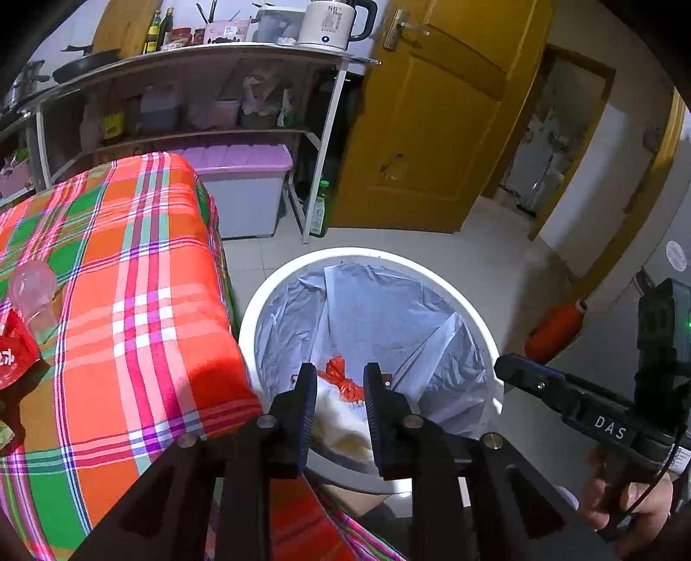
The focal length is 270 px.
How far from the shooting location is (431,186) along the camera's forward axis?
1.115 metres

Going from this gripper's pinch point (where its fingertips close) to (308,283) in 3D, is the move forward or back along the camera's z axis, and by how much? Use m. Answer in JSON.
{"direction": "forward", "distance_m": 0.146}

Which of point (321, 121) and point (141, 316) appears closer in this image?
point (141, 316)

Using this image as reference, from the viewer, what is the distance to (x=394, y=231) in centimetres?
125.8

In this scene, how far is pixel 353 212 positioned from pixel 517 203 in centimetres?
248.8

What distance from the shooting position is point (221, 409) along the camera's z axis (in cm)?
11.1

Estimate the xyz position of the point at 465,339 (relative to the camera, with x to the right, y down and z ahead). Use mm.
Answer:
(135, 42, 270)

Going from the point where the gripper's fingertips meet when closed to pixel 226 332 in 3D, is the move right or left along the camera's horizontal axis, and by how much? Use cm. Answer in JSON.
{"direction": "left", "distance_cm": 6.9}

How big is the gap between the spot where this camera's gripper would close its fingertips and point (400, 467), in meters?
0.070

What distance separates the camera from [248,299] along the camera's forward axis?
797 mm

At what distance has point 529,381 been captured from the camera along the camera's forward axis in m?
0.138

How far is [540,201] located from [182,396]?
372.8 centimetres

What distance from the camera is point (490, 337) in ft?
0.813

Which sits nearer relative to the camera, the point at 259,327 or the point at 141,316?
the point at 141,316

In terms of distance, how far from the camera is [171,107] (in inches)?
24.55

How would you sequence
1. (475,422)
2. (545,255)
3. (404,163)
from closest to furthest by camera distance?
1. (475,422)
2. (404,163)
3. (545,255)

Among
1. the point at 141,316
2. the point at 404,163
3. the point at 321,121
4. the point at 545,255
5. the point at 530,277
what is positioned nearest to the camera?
the point at 141,316

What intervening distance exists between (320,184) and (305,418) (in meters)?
0.959

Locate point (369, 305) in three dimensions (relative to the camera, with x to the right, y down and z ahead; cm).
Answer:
(3.2, 0.5, 32.3)

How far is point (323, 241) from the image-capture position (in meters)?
1.071

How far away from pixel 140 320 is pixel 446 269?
1.220m

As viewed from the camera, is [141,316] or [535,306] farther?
[535,306]

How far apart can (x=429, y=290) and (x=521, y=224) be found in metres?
2.600

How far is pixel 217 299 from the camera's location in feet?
0.532

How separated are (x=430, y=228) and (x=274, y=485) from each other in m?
1.419

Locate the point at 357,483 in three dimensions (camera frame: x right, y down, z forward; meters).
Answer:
(0.009, 0.113, 0.138)

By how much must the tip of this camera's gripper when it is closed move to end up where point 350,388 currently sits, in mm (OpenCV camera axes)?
(10, 80, 210)
